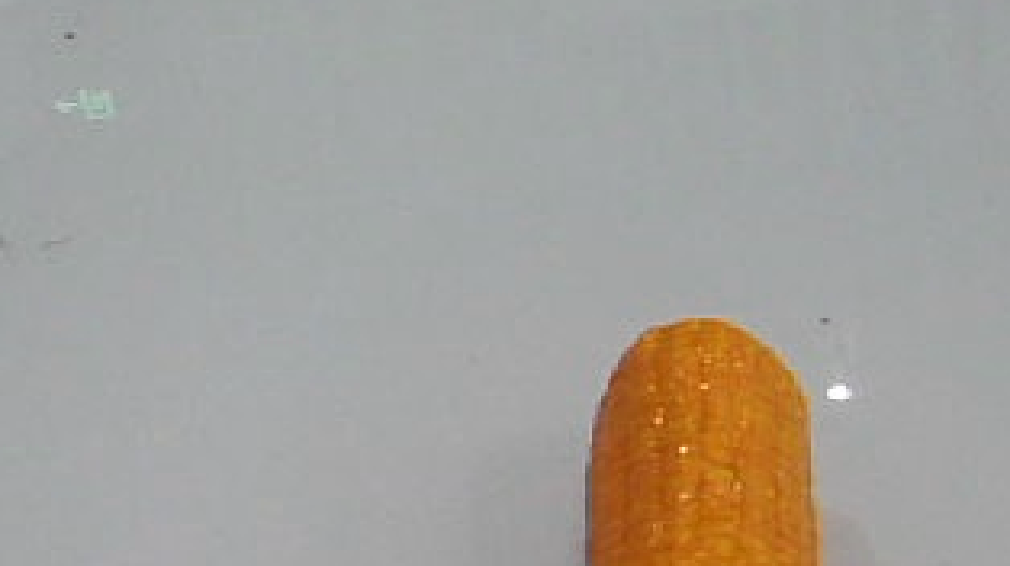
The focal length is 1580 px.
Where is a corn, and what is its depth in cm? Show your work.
Location: (702, 541)
Endpoints: (590, 554), (815, 554)
Span in pixels = 815 − 590 = 225 px
Physical span ≈ 4.5 cm
Depth = focal length × physical span ÷ span in pixels = 1580 × 4.5 ÷ 225 = 31.6 cm
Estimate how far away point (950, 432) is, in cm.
38.7
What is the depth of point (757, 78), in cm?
57.3
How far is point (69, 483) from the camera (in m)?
0.435
